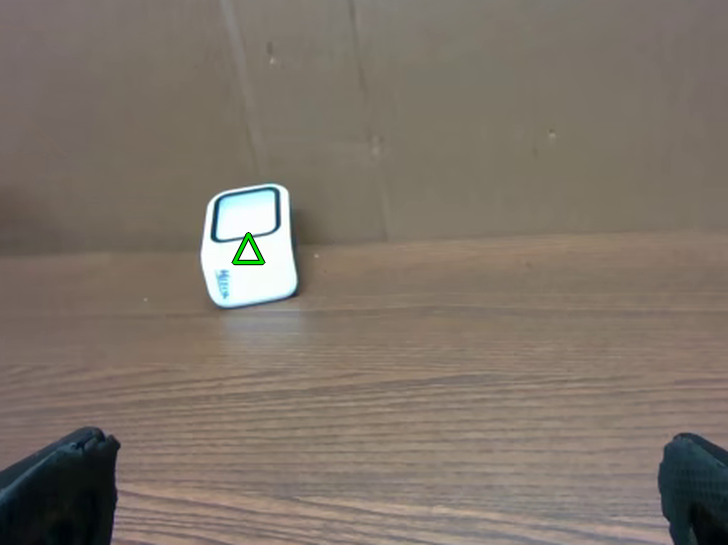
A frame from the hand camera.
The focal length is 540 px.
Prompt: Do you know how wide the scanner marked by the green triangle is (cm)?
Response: Roughly 9 cm.

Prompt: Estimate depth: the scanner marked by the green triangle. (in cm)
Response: That's 54 cm.

